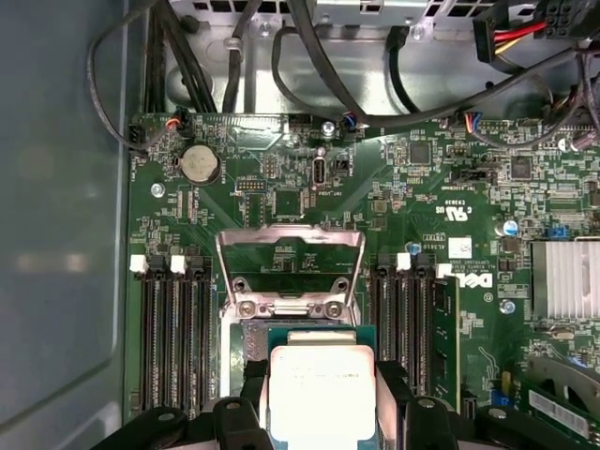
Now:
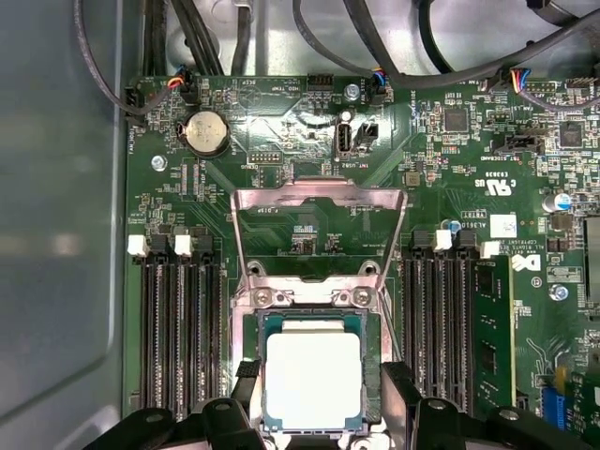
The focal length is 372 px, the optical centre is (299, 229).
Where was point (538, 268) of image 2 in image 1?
[490, 285]
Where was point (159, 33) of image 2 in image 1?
[159, 72]
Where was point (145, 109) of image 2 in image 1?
[146, 144]
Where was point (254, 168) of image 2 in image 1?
[241, 195]
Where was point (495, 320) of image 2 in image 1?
[446, 331]
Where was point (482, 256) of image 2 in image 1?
[437, 276]
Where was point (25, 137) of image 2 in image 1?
[47, 180]
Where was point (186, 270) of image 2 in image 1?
[180, 284]
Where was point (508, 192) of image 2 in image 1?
[465, 218]
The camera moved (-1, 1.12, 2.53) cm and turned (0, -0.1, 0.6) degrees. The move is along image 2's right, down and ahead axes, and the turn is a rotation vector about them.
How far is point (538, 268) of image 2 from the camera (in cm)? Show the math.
Match in image 1: (490, 285)
Lens distortion: small
Without the rotation = (490, 285) rotated by (0, 0.1, -0.6) degrees = (491, 283)
Parallax in x = 491 − 538 = -47 px
Pixels from centre = 491 − 299 = 192 px
Depth = (focal length × move right − pixels from centre × move ahead) ÷ parallax = (372 × (-1) − 192 × 2.53) ÷ (-47) = (-372 − 485.76) ÷ (-47) = -857.76 ÷ (-47) = 18.3 cm
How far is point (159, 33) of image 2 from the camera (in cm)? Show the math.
Match in image 1: (159, 72)
Lens distortion: small
Without the rotation = (159, 72) rotated by (0, 0.1, -0.6) degrees = (158, 74)
Parallax in y = 74 − 33 = 41 px
Pixels from centre = 74 − 229 = -155 px
Depth = (focal length × move down − pixels from centre × move ahead) ÷ parallax = (372 × 1.12 − (-155) × 2.53) ÷ 41 = (416.64 − (-392.15)) ÷ 41 = 808.79 ÷ 41 = 19.7 cm
